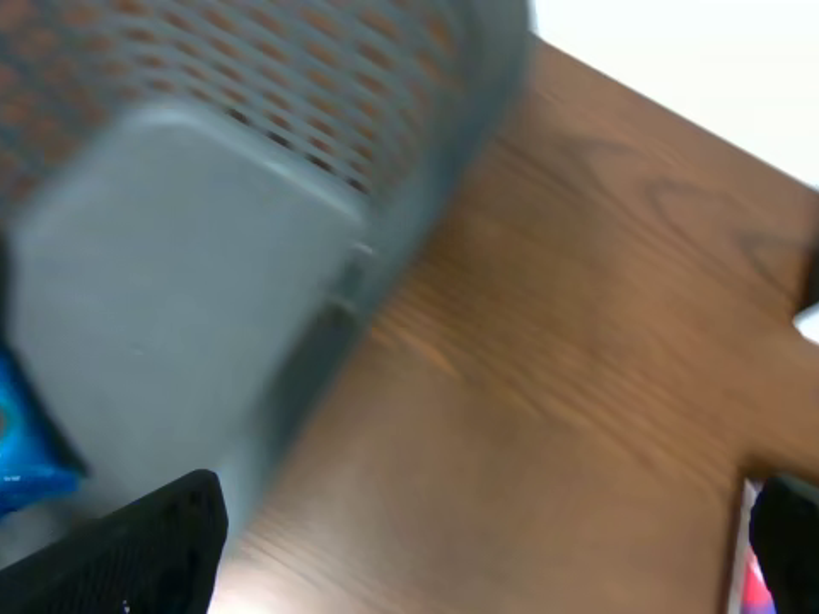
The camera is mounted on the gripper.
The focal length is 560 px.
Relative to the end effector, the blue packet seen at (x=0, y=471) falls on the left.
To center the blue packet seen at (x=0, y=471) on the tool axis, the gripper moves 28.6cm left and 15.8cm down.
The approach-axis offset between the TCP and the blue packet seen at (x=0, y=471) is 17.7cm.
